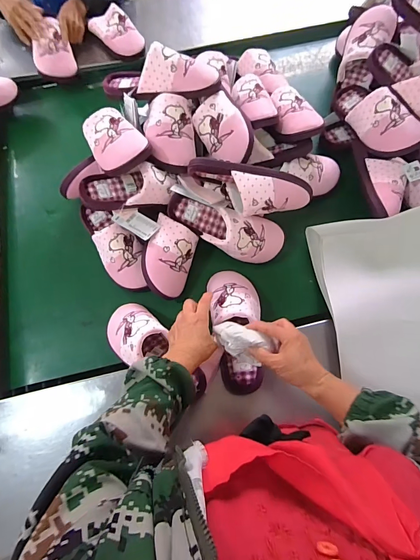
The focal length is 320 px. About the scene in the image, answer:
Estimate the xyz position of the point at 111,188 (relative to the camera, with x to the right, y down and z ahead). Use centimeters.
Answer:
(-19.9, -18.5, 65.4)

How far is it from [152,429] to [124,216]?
0.428 m

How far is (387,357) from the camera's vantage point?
0.616m

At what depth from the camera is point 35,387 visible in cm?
66.6

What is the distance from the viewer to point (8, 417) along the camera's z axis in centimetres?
60.0

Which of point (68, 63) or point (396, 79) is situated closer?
point (396, 79)

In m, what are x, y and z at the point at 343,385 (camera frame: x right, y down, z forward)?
(0.178, 0.140, 0.430)

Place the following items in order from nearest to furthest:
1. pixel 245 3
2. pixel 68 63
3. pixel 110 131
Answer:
pixel 110 131 → pixel 68 63 → pixel 245 3

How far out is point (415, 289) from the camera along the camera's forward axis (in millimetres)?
616

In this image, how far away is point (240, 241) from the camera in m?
0.620

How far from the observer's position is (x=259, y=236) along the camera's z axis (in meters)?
0.641

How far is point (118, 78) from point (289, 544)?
0.805 m

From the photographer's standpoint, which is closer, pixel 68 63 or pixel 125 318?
pixel 125 318

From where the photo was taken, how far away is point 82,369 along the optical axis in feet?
2.219

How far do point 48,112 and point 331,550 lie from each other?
1073mm

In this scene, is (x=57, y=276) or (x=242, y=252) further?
(x=57, y=276)

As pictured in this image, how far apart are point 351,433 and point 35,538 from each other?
0.336m

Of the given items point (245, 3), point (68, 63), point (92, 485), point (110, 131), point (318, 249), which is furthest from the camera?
point (245, 3)

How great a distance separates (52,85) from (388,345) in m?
1.077

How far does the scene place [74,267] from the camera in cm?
72.8

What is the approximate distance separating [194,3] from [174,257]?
847 millimetres

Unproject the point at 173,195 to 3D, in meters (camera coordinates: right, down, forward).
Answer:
(-0.073, -0.168, 0.644)

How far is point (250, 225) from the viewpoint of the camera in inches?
24.95
